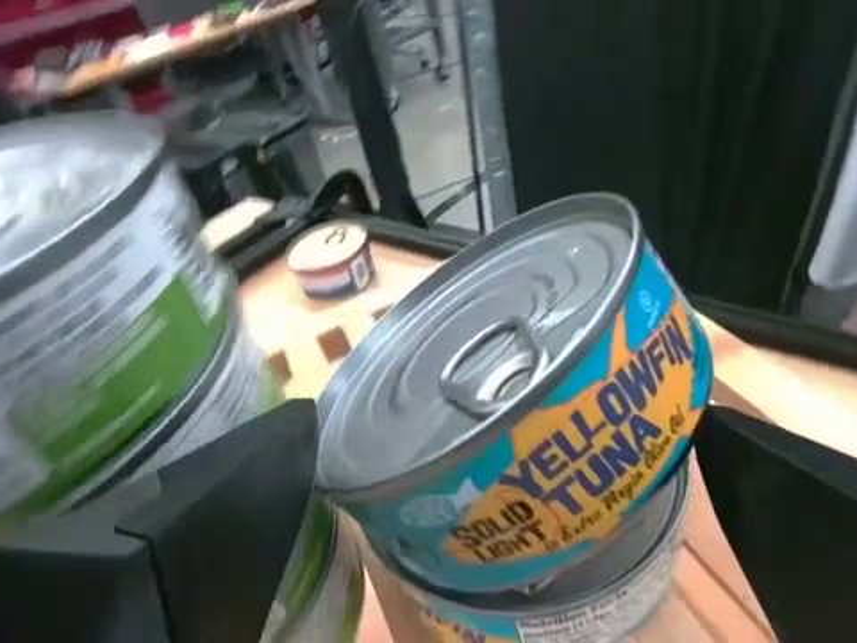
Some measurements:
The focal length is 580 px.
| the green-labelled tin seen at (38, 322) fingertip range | 8cm. |
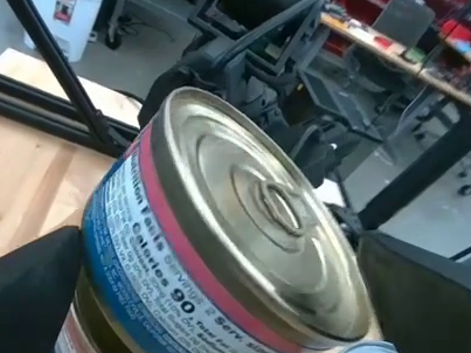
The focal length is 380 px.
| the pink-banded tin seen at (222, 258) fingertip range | 3cm. |
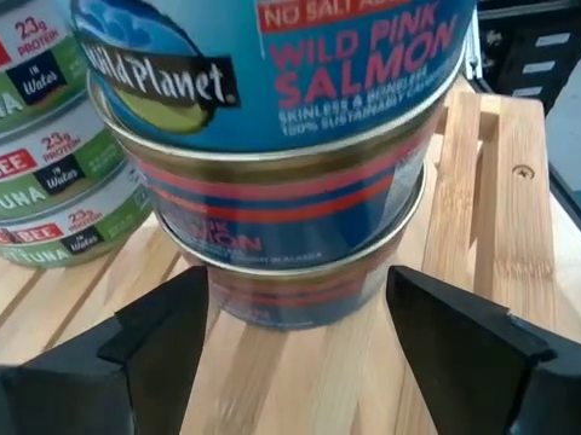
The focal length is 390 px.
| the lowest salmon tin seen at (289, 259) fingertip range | 2cm. |
